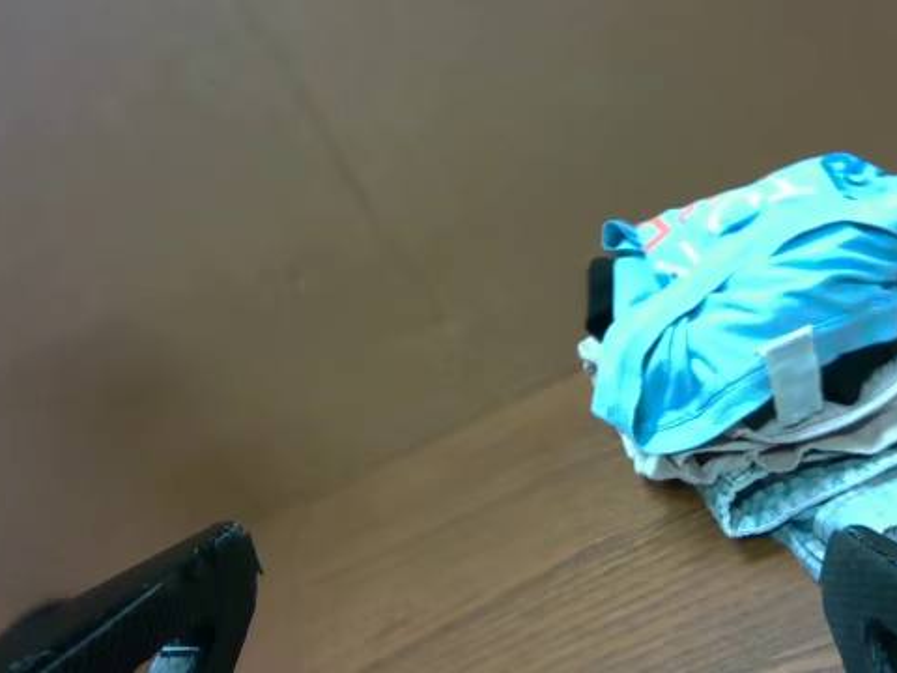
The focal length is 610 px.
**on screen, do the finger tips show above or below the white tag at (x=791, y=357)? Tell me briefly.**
The finger tips appear below the white tag at (x=791, y=357) in the picture.

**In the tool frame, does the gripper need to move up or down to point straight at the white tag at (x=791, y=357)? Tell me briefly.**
Move down.

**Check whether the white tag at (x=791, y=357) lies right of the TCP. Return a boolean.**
True

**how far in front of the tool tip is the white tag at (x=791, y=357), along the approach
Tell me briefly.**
7.7 in or so.

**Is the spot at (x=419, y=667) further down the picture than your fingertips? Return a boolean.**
True.

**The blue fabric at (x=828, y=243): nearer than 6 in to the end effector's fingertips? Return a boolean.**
False

